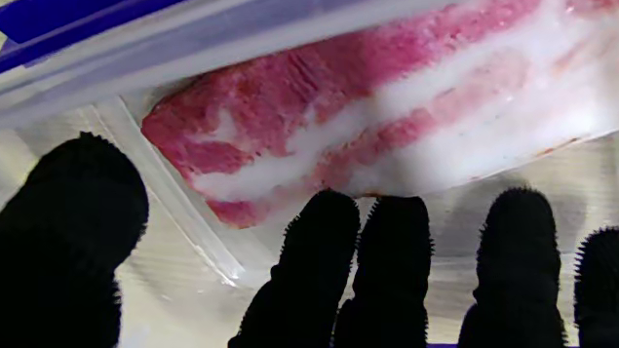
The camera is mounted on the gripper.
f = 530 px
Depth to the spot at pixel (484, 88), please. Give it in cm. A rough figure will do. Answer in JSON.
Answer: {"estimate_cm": 12}
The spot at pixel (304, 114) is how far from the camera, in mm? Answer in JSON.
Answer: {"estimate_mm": 140}
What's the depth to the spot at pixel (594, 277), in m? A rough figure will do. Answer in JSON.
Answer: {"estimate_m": 0.12}
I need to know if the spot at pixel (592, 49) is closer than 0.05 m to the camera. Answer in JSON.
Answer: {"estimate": false}
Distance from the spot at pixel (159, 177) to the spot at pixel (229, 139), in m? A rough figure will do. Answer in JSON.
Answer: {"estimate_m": 0.05}
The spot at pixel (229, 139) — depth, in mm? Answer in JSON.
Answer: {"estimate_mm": 153}
